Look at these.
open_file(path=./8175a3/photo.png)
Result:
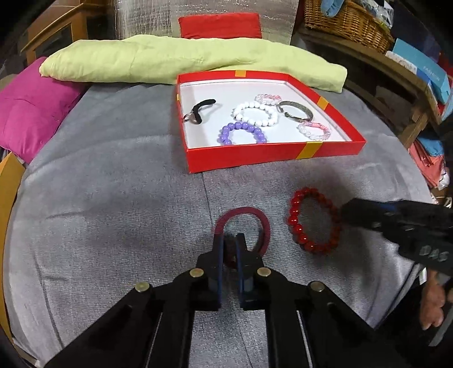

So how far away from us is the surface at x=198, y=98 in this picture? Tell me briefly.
10.5 in or so.

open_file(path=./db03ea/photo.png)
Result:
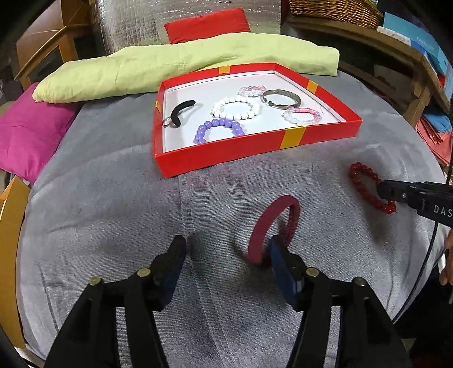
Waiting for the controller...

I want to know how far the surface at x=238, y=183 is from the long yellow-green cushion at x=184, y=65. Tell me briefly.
~13.1 in

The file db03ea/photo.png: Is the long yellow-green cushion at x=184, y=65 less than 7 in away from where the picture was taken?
no

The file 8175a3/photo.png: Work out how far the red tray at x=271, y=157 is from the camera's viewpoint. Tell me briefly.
Maybe 7.1 in.

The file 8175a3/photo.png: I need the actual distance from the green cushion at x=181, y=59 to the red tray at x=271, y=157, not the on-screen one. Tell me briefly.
Roughly 12.3 in.

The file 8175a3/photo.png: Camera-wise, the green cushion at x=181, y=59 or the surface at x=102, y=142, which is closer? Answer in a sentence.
The surface at x=102, y=142 is closest.

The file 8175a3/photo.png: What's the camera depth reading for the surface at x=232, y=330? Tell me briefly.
3.9 in, roughly.

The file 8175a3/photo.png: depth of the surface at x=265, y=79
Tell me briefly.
About 13.3 in.

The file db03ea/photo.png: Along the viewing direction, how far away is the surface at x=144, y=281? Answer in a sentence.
The camera is 2.7 in from the surface at x=144, y=281.

